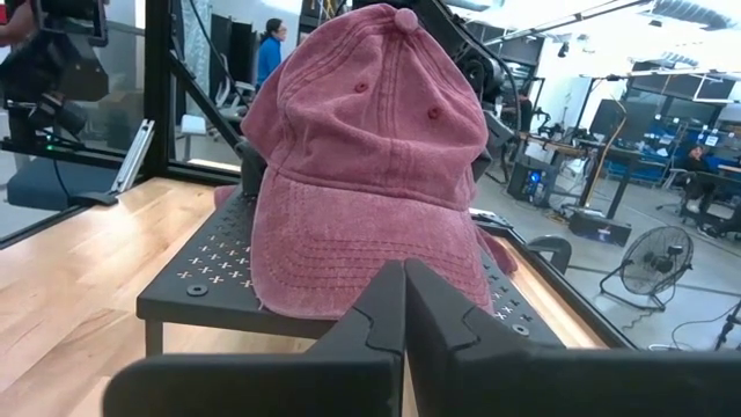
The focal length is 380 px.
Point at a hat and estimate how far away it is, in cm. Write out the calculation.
Location: (364, 125)
Edges: (267, 166), (477, 155)
Size in pixels = sqrt((477 - 267)^2 + (166 - 155)^2) = 210 px
True size ≈ 13.3 cm
Distance from the camera = focal length * true size / size in pixels = 380 * 13.3 / 210 = 24.1 cm
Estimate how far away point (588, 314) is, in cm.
50.9
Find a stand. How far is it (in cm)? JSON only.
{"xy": [732, 320], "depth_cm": 251.5}
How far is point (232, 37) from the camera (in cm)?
553.9
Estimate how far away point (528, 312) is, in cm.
22.5
